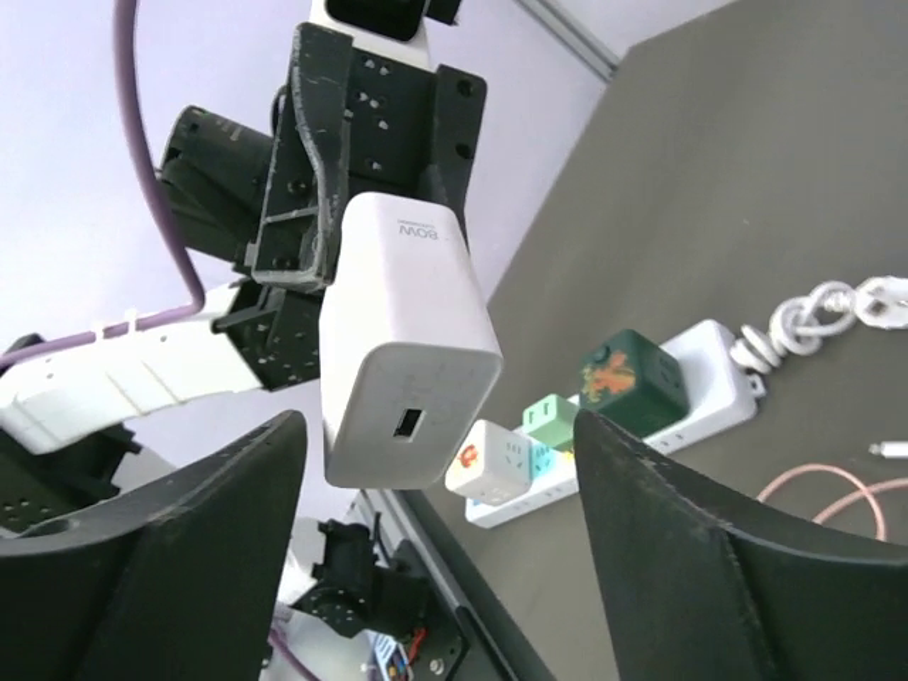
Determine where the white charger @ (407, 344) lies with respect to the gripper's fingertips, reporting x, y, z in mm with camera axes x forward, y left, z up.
(-40, 5, 20)
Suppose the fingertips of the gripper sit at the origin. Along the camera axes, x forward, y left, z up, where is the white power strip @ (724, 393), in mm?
(231, -190, -13)
